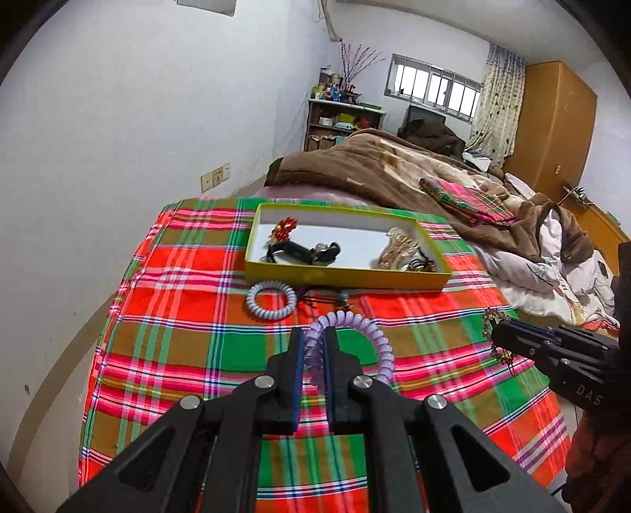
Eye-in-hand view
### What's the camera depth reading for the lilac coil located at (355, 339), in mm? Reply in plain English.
The camera is 244 mm from the lilac coil located at (355, 339).

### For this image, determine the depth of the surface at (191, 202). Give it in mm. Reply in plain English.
About 416 mm from the camera.

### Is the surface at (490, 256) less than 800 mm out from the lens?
Yep.

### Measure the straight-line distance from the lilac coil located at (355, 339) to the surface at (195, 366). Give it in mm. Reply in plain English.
162 mm or so.

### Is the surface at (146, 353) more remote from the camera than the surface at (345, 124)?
Nope.

